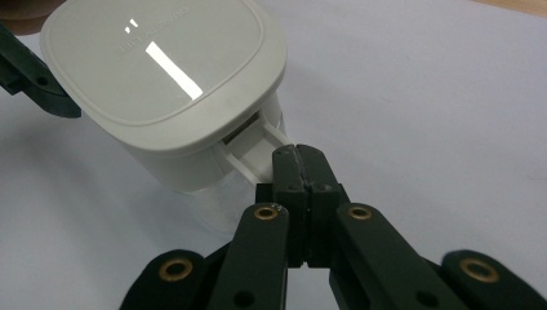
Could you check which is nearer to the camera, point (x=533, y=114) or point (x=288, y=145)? point (x=288, y=145)
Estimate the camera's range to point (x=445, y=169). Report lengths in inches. 7.2 inches
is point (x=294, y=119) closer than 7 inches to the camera no
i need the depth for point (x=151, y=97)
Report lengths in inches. 4.1 inches
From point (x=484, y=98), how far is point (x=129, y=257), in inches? 11.0 inches
